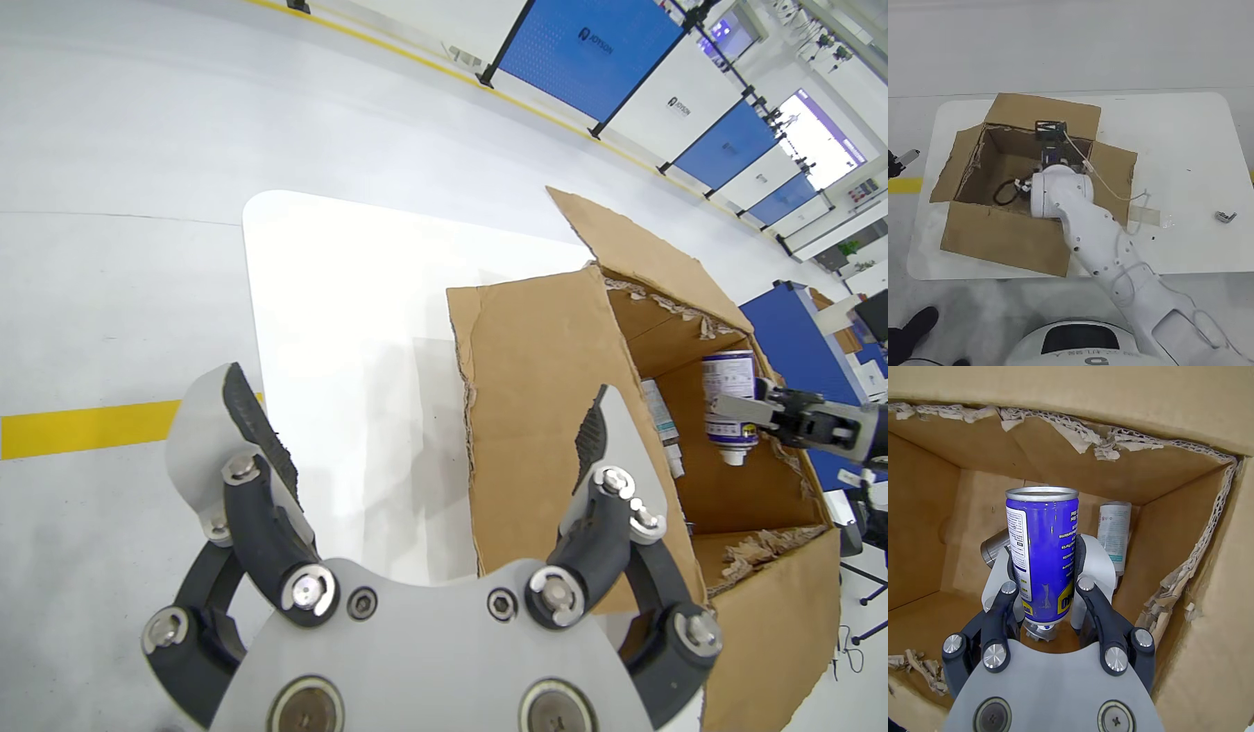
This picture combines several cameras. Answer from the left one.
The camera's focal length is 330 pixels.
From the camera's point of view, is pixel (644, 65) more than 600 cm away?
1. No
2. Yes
1.
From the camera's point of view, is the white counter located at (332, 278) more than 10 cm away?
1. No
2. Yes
2.
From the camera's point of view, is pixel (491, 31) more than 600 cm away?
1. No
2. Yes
1.
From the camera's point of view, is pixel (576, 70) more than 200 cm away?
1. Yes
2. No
1.
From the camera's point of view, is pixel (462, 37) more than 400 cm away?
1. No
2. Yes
1.
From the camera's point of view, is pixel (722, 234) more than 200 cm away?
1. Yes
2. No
1.
